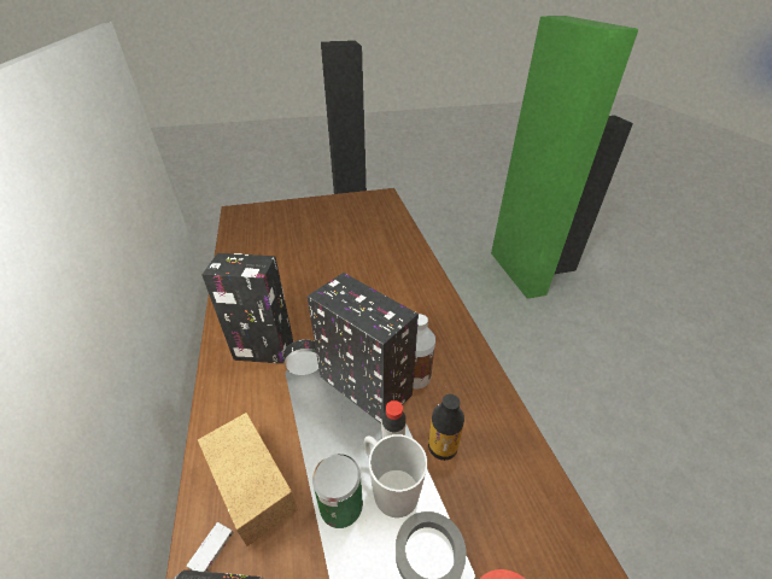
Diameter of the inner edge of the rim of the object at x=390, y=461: 8.6 centimetres
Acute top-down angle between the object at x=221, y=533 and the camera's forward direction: 24°
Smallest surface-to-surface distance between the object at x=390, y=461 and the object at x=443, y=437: 5.4 centimetres
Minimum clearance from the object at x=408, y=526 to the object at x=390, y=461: 0.9 centimetres
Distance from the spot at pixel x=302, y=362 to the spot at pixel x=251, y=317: 14.4 centimetres
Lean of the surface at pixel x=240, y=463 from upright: 90°
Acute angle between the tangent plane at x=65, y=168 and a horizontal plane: 90°
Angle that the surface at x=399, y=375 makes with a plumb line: 0°
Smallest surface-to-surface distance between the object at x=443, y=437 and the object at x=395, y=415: 4.6 centimetres
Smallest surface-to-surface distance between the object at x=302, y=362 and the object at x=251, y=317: 1.4 centimetres
